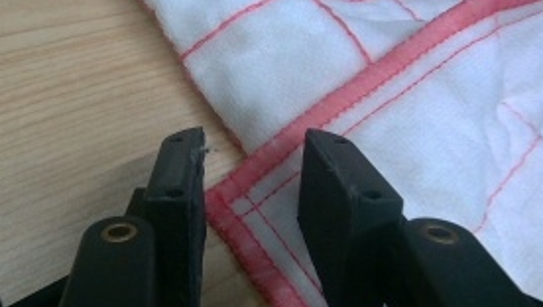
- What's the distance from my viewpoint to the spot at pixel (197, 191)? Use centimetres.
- Its depth is about 8.3 centimetres.
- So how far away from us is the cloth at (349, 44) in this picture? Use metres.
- That's 0.124 metres.
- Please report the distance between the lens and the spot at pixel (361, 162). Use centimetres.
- Looks like 8.5 centimetres.
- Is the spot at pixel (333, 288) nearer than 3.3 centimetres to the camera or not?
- No
